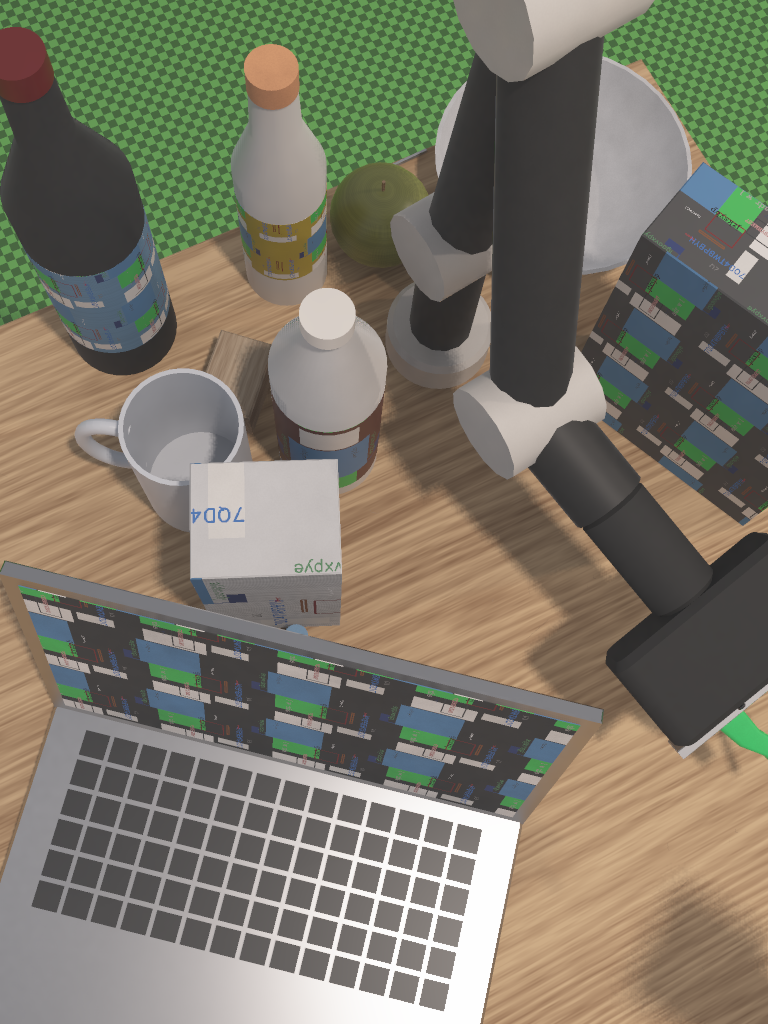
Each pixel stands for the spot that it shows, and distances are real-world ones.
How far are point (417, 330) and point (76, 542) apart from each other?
27.6cm

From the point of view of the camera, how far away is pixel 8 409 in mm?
808

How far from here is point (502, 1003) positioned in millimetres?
715

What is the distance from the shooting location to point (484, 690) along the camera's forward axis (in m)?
0.571

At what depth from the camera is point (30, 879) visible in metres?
0.711

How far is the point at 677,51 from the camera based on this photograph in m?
1.638

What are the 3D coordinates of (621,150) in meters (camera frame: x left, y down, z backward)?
(-0.182, -0.277, -0.872)

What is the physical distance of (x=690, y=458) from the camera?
0.780m

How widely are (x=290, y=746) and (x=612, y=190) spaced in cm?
48.5

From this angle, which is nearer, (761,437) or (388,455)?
(761,437)

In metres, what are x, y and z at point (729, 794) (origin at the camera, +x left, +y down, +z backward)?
(-0.229, 0.187, -0.756)

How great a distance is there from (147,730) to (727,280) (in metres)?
0.448

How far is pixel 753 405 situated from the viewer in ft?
2.215

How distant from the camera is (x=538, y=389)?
592mm

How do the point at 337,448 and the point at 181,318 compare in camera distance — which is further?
the point at 181,318

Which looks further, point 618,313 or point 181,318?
point 181,318

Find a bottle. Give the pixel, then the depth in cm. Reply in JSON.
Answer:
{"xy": [80, 219], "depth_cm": 62.9}

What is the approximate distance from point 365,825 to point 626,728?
0.187 metres
